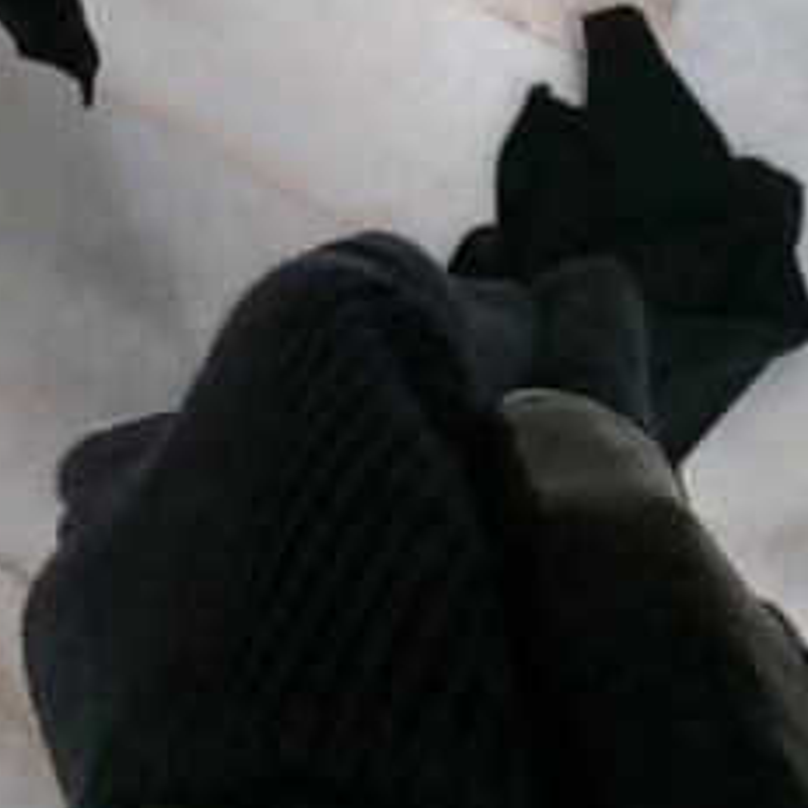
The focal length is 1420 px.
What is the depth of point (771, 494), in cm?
62.0
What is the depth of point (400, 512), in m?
0.06
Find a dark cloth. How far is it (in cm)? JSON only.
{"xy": [631, 180], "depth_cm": 63.4}
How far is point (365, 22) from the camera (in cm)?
66.5
